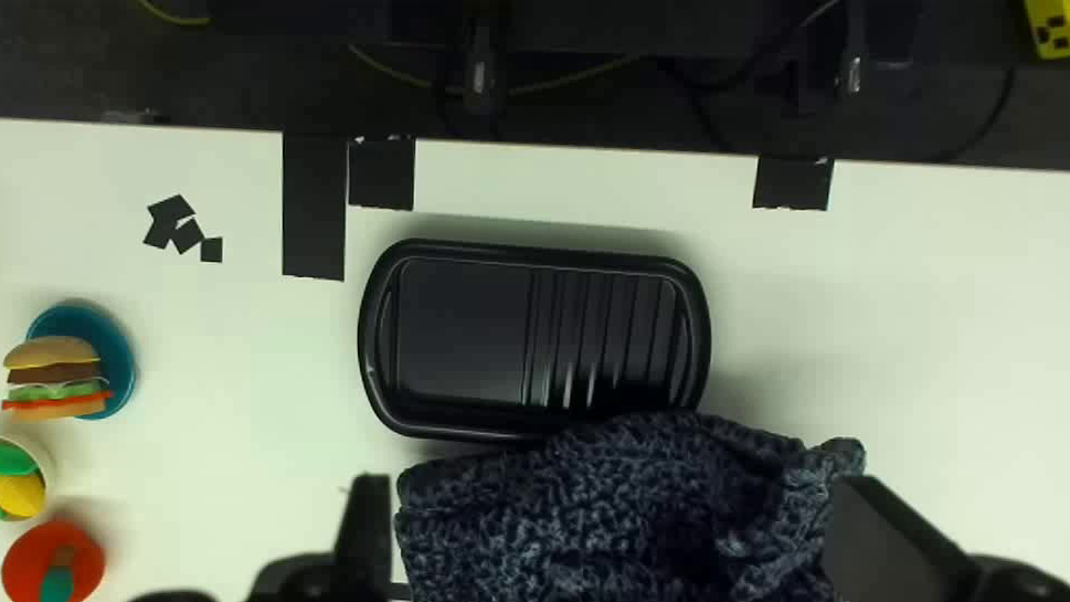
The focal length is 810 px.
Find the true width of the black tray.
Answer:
It's about 14.4 centimeters across.
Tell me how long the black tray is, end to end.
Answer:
I make the black tray about 26.1 centimeters.
